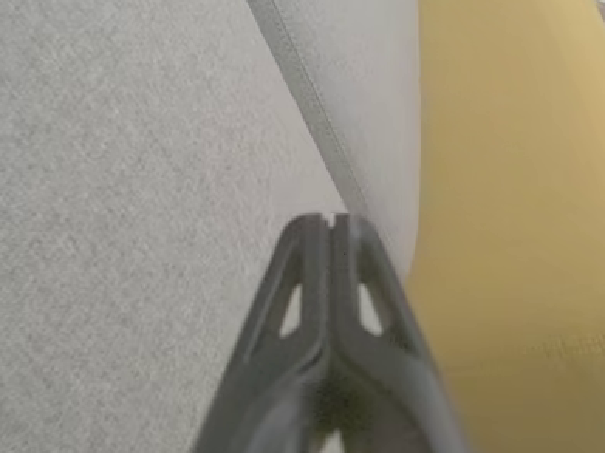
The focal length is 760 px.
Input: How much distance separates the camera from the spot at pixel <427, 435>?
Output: It's 7.0 cm away.
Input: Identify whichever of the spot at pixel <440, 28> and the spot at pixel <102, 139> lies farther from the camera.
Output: My answer is the spot at pixel <440, 28>.
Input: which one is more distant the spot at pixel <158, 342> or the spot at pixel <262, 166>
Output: The spot at pixel <262, 166>, by depth.
